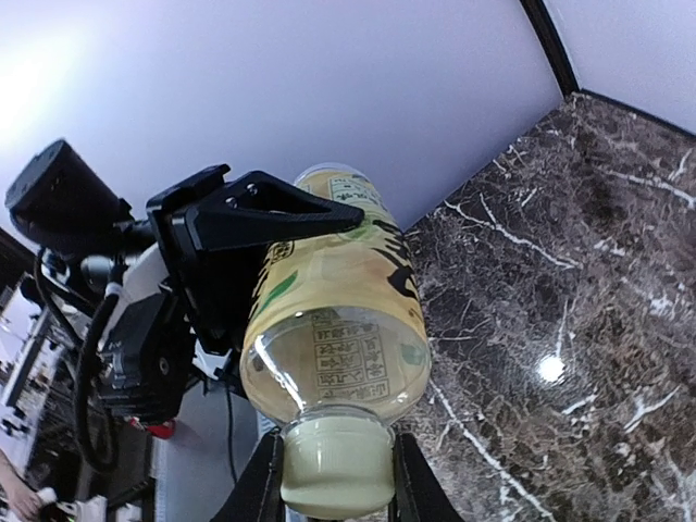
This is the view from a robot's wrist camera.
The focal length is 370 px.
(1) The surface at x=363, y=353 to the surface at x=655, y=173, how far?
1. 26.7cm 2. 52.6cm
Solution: 2
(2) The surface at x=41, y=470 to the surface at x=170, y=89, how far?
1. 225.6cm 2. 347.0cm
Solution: 2
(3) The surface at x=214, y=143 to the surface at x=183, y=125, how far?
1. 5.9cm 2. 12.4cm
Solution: 1
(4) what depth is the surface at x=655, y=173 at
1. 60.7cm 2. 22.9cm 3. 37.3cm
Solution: 3
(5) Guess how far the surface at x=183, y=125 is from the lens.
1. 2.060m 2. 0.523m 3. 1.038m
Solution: 2
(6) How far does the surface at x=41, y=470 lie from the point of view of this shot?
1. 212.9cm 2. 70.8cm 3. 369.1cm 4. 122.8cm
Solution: 1
